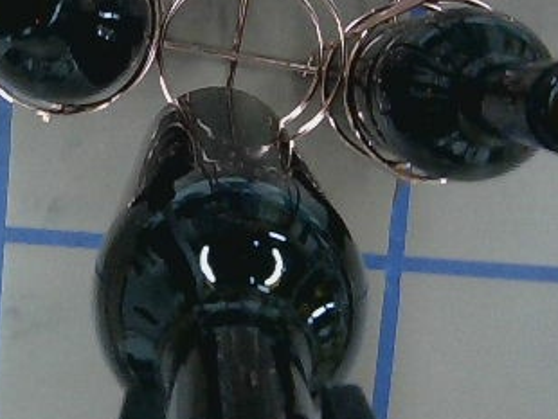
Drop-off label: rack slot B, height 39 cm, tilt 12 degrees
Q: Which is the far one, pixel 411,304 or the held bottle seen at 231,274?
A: Pixel 411,304.
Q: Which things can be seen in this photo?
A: Dark bottles, a copper-coloured wire rack, a pale surface with blue lines
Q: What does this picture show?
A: Three dark, shiny bottles are seen close up with a copper-coloured wire rack, over a pale surface marked with blue lines.
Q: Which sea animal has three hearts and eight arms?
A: An octopus
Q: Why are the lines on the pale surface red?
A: They aren't red; they're blue.
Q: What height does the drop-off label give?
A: The label gives a height of 39 cm.
